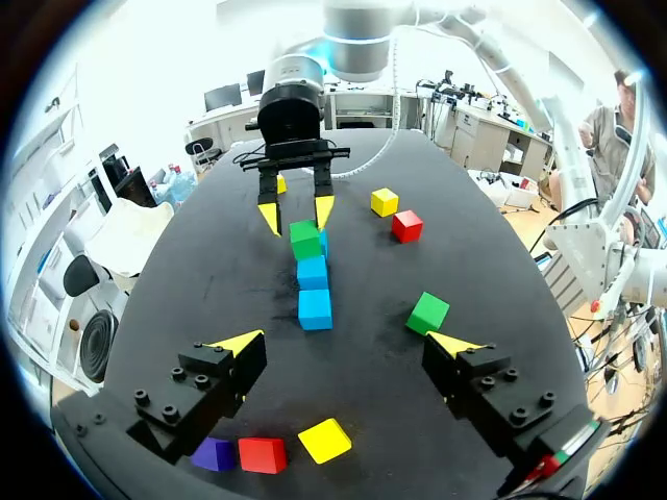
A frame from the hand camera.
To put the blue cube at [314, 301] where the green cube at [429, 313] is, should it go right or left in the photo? Right
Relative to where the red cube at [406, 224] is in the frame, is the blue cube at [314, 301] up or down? Down
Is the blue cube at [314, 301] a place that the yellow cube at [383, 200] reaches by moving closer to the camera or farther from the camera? Closer
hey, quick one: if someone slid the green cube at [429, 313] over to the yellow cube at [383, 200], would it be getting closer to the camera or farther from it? Farther
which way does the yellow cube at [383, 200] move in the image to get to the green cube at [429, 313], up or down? Down
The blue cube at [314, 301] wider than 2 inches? No
